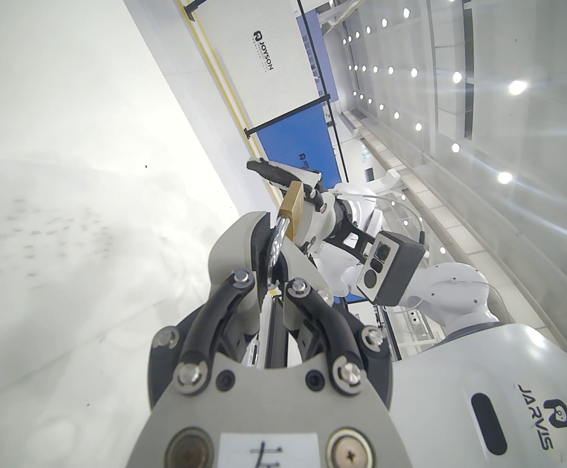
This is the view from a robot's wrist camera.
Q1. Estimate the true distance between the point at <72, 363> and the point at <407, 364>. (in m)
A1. The actual distance between the point at <72, 363> and the point at <407, 364> is close to 0.48 m.

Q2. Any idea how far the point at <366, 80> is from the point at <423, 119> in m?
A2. The distance of the point at <366, 80> from the point at <423, 119> is about 3.66 m.

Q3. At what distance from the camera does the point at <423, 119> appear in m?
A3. The z-distance from the camera to the point at <423, 119> is 7.86 m.

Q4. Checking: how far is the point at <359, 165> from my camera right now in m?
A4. Seen from the camera, the point at <359, 165> lies at a depth of 9.00 m.

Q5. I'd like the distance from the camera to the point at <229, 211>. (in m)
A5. The point at <229, 211> sits 0.63 m from the camera.

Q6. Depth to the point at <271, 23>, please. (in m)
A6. From the look of it, the point at <271, 23> is 2.19 m from the camera.

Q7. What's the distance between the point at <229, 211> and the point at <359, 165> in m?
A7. From the point at <229, 211> to the point at <359, 165> it is 9.61 m.

